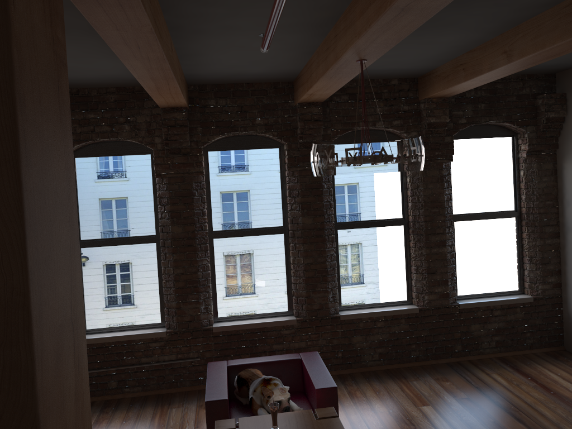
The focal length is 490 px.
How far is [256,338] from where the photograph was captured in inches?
221

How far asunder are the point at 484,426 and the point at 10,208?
4745 millimetres

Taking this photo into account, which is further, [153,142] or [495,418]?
[153,142]

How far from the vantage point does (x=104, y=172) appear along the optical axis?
5561mm

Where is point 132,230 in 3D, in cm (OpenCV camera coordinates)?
(-174, 44, 561)

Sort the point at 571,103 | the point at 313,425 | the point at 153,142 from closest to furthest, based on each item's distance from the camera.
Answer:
the point at 313,425, the point at 153,142, the point at 571,103

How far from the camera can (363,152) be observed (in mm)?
3180

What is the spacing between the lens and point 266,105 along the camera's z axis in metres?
5.54

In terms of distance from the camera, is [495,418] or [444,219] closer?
[495,418]

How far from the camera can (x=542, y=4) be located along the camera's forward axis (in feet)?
11.0

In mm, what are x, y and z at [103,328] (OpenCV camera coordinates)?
(-2059, 1537, 5569)

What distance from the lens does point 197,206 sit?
18.1ft

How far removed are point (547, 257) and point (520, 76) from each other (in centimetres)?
223

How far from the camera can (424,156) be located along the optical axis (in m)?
3.41

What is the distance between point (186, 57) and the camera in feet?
13.9

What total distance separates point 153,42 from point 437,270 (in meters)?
4.38

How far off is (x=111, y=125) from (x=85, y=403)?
4.70 metres

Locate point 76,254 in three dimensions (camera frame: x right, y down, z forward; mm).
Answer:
(-428, 130, 1013)

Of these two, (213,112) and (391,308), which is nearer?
(213,112)

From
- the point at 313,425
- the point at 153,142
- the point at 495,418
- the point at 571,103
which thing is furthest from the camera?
the point at 571,103

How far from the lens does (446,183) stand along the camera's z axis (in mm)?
5911

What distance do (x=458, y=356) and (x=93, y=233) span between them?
14.8 ft

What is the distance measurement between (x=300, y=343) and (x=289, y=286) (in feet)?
2.17
